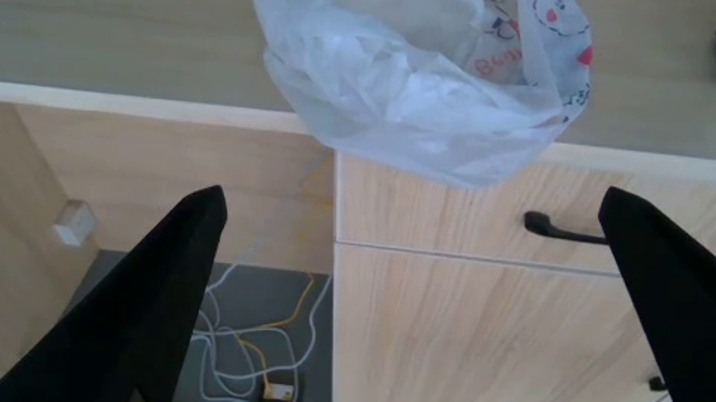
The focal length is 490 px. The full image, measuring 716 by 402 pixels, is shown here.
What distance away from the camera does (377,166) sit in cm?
40.0

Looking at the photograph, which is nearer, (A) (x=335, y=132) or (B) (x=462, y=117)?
(B) (x=462, y=117)

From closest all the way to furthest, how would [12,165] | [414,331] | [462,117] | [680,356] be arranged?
[680,356]
[462,117]
[414,331]
[12,165]

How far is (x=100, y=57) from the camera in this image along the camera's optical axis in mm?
403

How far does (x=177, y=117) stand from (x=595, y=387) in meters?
0.59

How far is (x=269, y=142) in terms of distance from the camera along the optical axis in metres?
1.02

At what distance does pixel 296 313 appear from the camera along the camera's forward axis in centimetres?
126.8

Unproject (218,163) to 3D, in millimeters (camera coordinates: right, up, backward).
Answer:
(-301, 79, -1082)

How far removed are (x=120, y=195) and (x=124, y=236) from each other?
170 mm

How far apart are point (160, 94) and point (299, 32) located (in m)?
0.13

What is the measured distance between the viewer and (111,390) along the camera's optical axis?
0.238 feet

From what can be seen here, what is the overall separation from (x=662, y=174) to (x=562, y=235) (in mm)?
86

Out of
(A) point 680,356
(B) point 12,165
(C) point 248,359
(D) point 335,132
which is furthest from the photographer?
(C) point 248,359

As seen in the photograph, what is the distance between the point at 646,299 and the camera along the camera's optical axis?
0.11m

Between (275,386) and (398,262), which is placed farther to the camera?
(275,386)

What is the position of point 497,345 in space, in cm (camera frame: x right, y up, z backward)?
(16.4, -17.3, -57.3)

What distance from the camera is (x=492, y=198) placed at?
1.326 feet

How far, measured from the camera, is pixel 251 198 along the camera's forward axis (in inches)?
45.37

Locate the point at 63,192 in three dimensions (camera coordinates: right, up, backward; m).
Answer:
(-0.697, 0.020, -1.193)

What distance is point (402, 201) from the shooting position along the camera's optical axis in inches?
16.69

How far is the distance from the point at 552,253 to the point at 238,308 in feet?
3.26

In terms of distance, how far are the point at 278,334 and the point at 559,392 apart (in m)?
0.76
